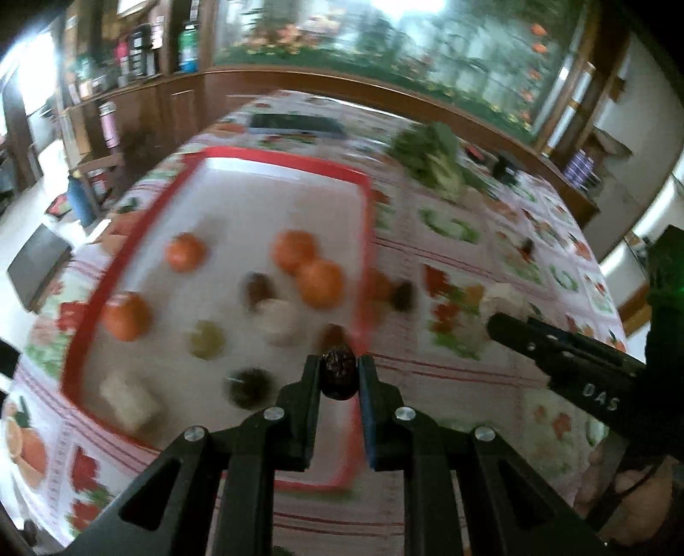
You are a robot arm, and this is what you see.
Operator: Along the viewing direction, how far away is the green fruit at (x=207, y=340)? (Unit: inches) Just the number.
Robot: 5.8
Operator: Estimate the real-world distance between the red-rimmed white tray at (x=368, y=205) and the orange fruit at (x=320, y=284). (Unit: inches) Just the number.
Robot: 4.2
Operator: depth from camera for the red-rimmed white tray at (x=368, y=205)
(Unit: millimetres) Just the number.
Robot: 235
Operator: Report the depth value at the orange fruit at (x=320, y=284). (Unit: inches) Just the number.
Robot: 6.8
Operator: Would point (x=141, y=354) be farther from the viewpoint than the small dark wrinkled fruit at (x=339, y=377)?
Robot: yes
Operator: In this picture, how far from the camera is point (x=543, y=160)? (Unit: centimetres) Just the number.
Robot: 97.0
